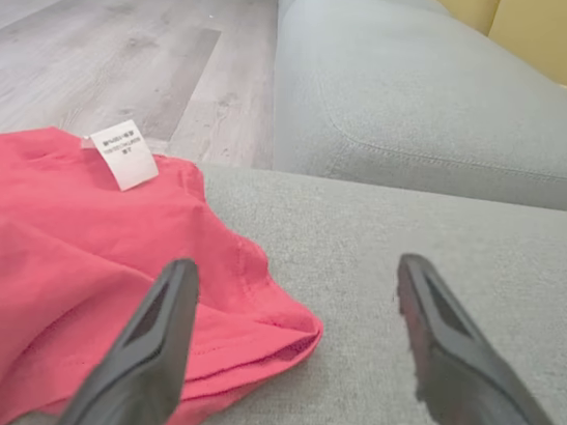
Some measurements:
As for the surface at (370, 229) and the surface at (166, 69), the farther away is the surface at (166, 69).
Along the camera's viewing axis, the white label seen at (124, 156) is 10.8 in out.
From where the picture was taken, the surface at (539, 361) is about 10.5 in away.
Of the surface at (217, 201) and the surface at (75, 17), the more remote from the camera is the surface at (75, 17).
